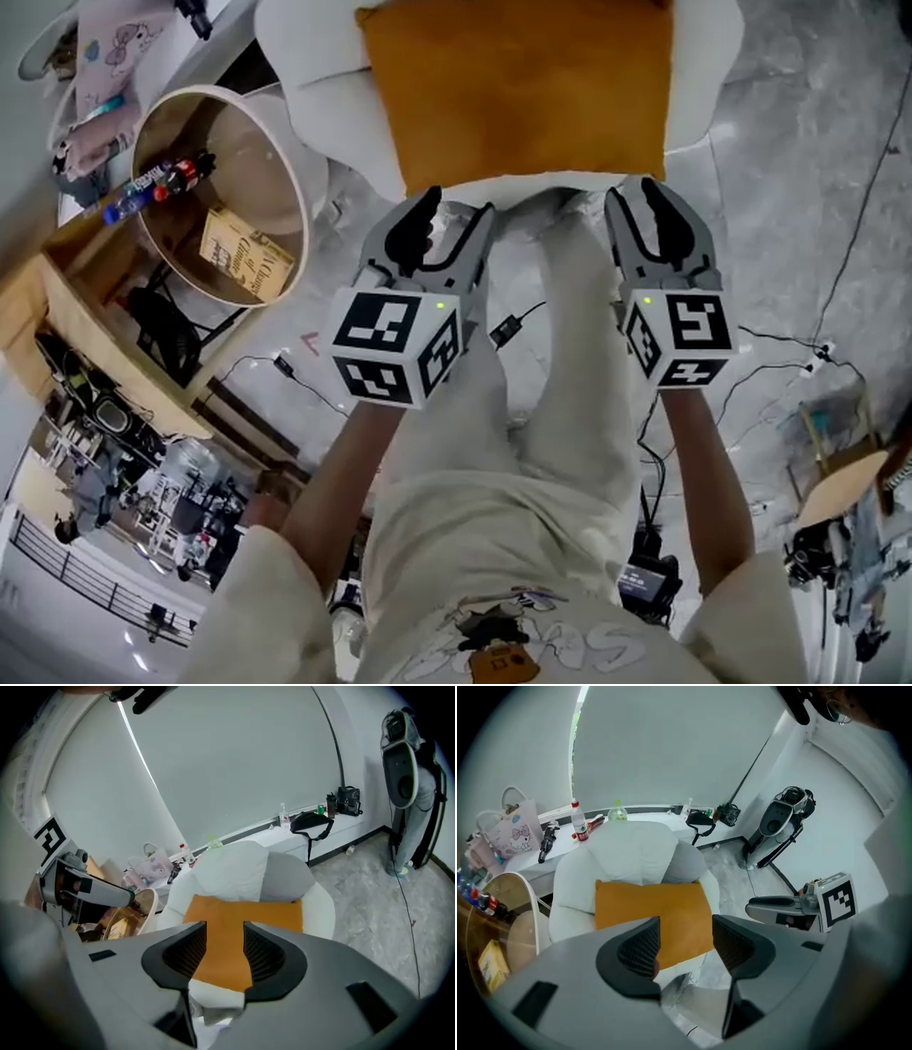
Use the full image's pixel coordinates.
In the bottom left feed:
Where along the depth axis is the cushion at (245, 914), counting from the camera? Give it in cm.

40.8 cm.

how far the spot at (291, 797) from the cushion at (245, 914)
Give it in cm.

94.3 cm.

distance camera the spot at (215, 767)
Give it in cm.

56.1 cm.

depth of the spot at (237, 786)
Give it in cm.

64.9 cm.

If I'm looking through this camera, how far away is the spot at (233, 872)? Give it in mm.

578 mm.

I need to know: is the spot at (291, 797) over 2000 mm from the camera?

No.

